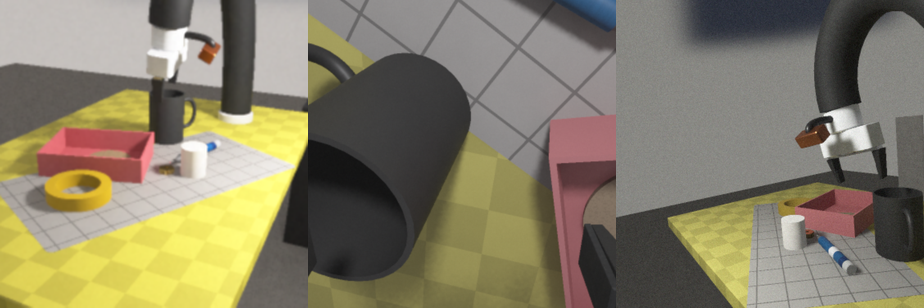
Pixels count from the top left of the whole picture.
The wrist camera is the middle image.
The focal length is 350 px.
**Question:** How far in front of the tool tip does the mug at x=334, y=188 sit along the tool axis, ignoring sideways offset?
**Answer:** 8.3 cm in the pointing direction.

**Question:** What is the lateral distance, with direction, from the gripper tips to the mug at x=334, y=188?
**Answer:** 7.5 cm left, roughly.

